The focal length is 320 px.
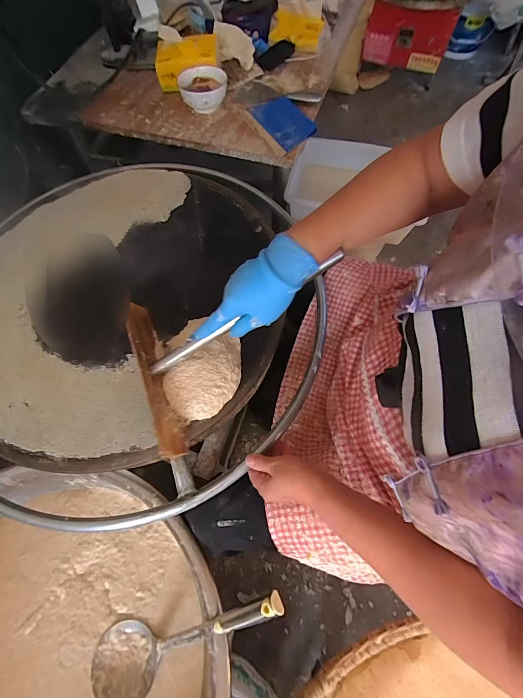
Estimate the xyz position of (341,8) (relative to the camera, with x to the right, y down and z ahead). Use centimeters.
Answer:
(22.9, -98.6, 88.4)

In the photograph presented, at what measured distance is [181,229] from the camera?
0.60 m

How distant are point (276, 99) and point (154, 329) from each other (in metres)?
0.67

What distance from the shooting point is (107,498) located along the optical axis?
655 millimetres

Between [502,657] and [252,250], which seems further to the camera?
[252,250]

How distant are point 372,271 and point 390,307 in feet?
0.39

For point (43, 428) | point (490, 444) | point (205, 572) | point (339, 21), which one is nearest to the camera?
point (490, 444)

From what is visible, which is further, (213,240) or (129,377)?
(213,240)

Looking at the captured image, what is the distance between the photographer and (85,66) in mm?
950

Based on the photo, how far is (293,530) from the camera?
474 millimetres

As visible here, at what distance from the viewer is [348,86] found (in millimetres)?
1638

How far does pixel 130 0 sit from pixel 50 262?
1.09m

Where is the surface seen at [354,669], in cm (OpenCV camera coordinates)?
(12.3, 42.6, 46.8)

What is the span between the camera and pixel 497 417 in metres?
0.23

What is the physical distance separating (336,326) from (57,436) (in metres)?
0.50

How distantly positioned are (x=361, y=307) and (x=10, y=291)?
614 millimetres

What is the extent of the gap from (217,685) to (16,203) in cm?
127.2

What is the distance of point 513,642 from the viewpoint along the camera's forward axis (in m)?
0.28

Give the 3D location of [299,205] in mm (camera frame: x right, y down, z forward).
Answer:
(95, -371, 814)

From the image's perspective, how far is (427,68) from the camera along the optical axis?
1521mm

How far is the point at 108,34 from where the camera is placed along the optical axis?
1.03 metres

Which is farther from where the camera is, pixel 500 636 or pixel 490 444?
pixel 500 636

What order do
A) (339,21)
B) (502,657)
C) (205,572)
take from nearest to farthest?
(502,657) → (205,572) → (339,21)
